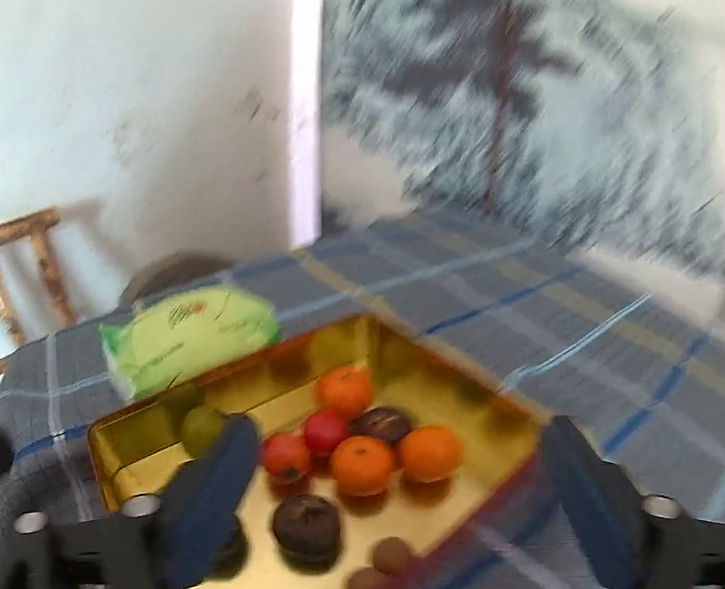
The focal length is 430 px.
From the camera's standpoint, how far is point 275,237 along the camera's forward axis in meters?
1.178

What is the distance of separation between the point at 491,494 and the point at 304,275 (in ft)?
1.191

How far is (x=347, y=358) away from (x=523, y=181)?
543 millimetres

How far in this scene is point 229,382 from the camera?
0.283 m

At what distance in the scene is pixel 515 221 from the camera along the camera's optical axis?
75.8 cm

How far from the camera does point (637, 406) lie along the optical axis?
31.1cm

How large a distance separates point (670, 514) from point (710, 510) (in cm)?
27.4

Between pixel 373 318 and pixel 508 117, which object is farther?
pixel 508 117

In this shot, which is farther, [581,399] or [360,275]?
[360,275]

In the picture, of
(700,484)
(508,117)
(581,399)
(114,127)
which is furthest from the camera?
(114,127)

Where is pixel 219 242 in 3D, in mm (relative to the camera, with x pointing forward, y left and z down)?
(1060, 376, -137)

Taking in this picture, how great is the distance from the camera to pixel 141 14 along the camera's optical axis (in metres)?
0.677

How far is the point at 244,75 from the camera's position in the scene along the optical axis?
91.5cm

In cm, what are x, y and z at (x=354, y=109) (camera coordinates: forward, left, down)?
(92.0, 2.4, -42.9)

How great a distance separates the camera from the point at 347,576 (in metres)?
0.199

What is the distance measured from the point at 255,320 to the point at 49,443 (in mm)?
190

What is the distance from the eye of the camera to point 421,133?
826mm

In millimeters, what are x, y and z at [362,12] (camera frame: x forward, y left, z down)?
(798, 14, -630)

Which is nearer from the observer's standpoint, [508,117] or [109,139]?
[508,117]

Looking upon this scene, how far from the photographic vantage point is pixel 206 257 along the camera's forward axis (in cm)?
101.2

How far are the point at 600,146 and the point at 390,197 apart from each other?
0.481 m

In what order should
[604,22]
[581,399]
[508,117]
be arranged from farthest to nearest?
1. [508,117]
2. [604,22]
3. [581,399]

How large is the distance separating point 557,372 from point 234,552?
1.016 feet
